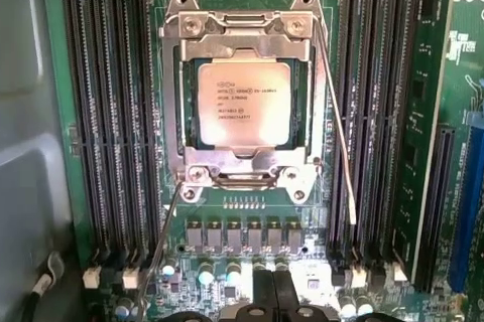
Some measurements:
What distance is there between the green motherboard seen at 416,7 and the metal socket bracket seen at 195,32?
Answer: Around 0.098 meters
